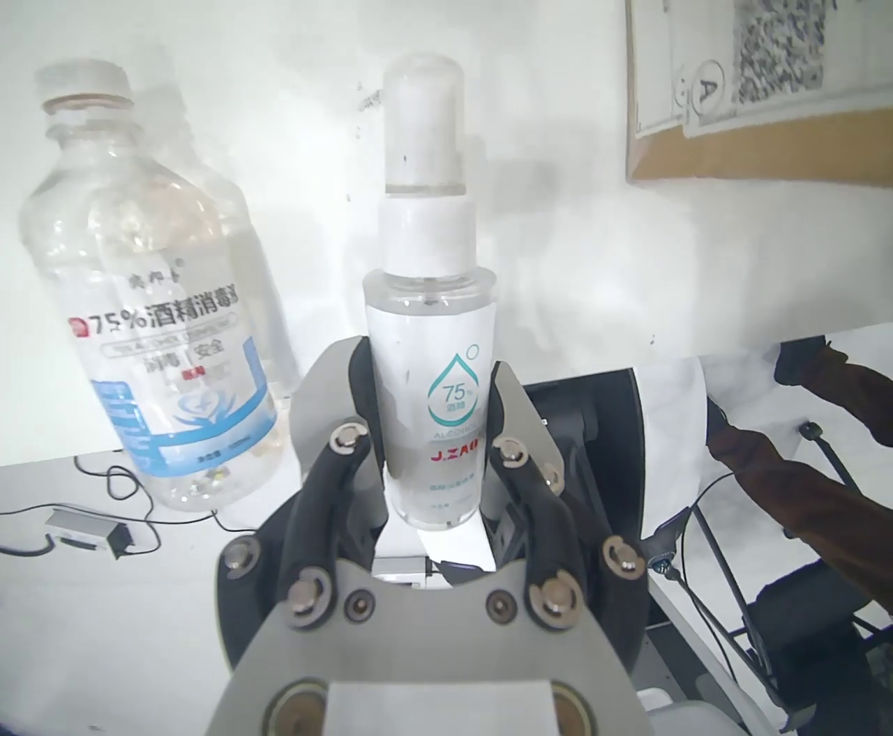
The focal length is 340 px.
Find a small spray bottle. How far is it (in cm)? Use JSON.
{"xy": [429, 302], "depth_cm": 9.2}
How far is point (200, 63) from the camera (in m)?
0.124
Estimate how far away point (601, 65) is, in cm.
12.9
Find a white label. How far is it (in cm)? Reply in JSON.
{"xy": [432, 364], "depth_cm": 9.8}
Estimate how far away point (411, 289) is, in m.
0.094
